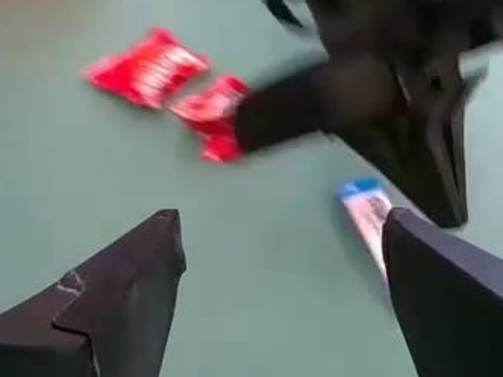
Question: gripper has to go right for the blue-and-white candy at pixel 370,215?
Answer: Yes

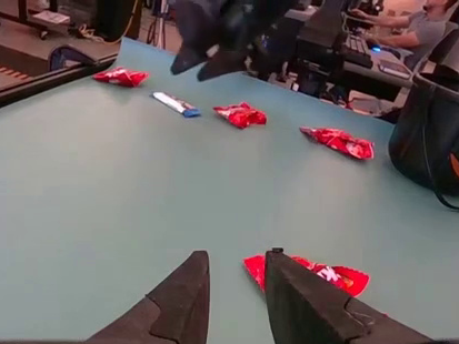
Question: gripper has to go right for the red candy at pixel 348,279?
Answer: Yes

